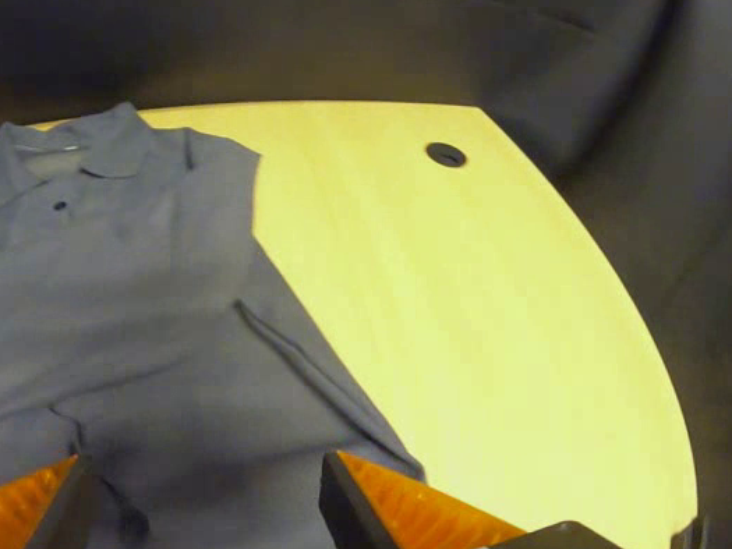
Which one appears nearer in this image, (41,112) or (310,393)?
(310,393)

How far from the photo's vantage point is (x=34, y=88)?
0.374 meters

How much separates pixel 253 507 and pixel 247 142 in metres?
0.428

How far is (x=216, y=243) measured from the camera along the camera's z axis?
0.348 m

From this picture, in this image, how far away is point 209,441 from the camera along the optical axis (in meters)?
0.259

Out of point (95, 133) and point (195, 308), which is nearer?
point (195, 308)

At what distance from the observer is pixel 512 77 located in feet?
2.004

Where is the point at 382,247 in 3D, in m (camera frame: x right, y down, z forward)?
(0.016, -0.028, 0.420)

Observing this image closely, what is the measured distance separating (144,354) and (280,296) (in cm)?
11.5

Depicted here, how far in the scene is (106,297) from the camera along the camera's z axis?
0.989 feet

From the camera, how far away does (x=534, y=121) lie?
0.679 metres

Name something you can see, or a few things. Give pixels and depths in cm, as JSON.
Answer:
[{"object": "grey shirt", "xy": [81, 347], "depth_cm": 26.6}, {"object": "table", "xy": [499, 319], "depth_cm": 39.2}]

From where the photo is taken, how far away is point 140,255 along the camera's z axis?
0.337 m

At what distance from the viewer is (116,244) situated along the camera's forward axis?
1.117 ft

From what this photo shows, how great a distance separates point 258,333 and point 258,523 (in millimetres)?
155

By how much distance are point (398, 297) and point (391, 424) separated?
124 mm

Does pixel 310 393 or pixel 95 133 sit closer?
pixel 310 393

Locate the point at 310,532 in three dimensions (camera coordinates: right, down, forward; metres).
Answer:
(-0.018, 0.179, 0.235)
